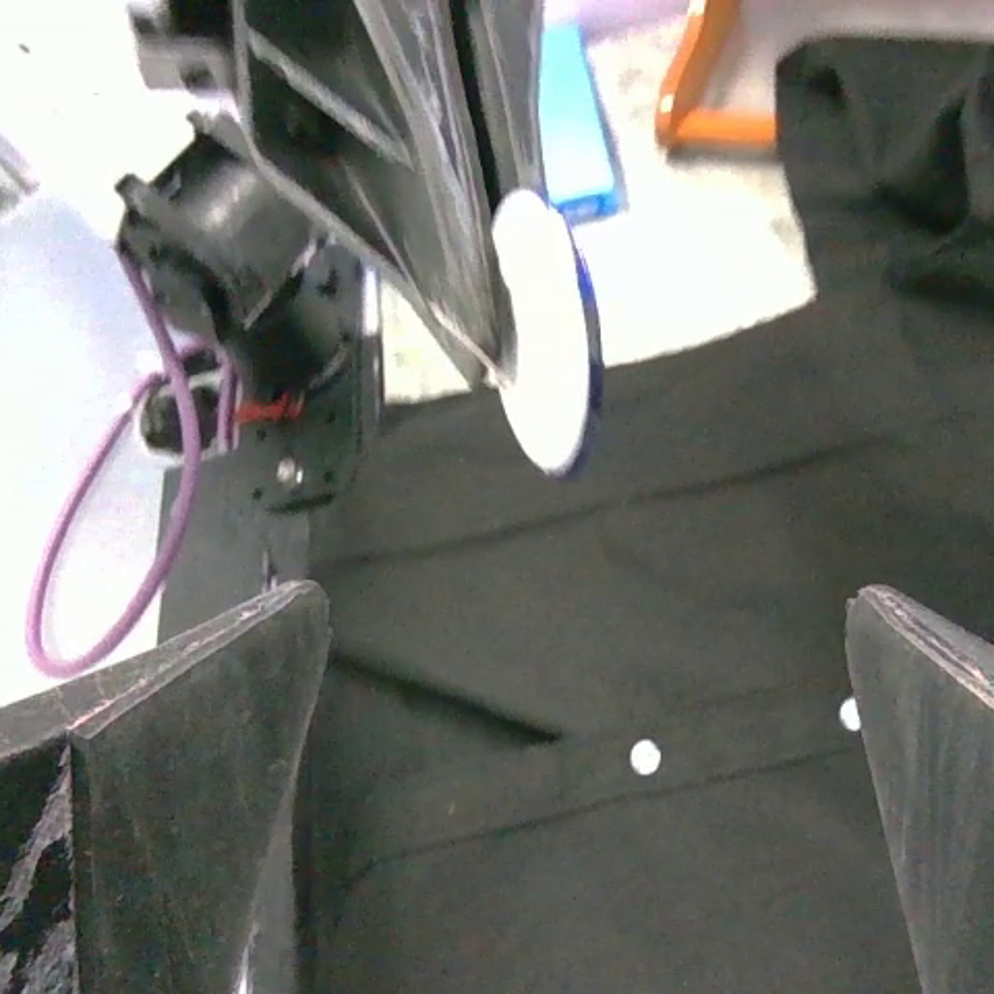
Along the gripper's pointing direction, the brooch lies ahead of the fingertips by 0.021 meters.
